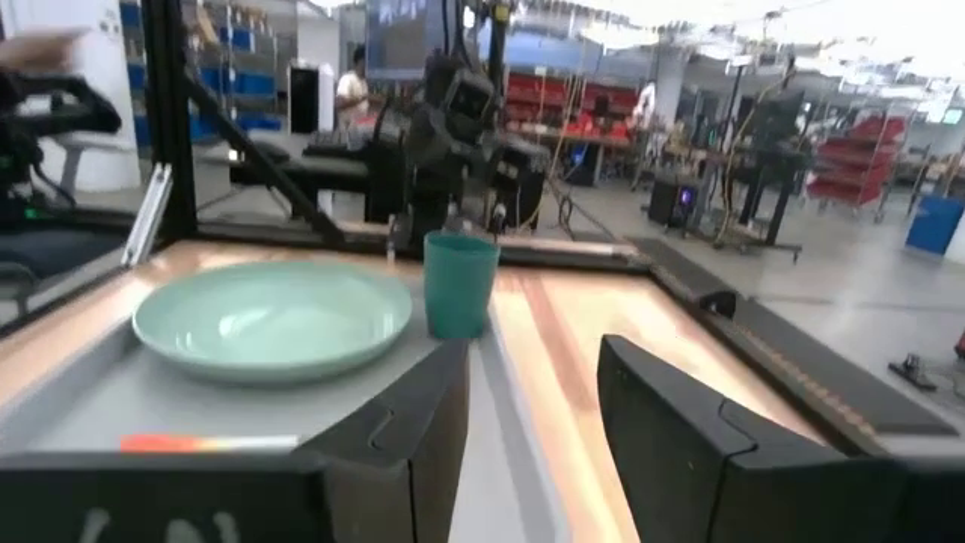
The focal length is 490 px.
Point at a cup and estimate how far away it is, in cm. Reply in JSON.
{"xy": [460, 284], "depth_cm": 49.4}
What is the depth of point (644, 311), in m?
0.670
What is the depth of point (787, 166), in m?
4.919
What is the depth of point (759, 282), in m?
3.791
